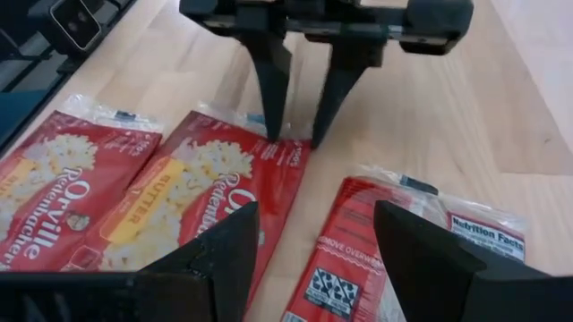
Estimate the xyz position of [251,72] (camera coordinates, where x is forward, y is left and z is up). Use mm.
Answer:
(257, 33, 80)

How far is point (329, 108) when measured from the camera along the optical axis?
0.196m

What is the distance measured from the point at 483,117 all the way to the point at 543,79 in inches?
2.65

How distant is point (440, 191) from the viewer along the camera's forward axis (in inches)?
6.82

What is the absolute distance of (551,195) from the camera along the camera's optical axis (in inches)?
6.58

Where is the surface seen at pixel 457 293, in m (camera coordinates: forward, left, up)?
(0.062, -0.036, -0.028)

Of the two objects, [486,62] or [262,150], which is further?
[486,62]

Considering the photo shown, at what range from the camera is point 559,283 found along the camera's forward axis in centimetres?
4.1

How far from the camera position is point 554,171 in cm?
17.5

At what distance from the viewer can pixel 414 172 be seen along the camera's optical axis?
18.4 centimetres

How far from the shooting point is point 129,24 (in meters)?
0.332

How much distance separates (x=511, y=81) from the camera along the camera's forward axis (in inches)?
8.77

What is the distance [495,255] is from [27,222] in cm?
23.0

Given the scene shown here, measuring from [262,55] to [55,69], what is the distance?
0.770 ft

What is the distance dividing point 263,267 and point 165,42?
26.2 cm

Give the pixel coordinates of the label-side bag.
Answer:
(376, 260)

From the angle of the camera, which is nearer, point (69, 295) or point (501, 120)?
point (69, 295)

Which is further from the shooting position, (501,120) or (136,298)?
(501,120)
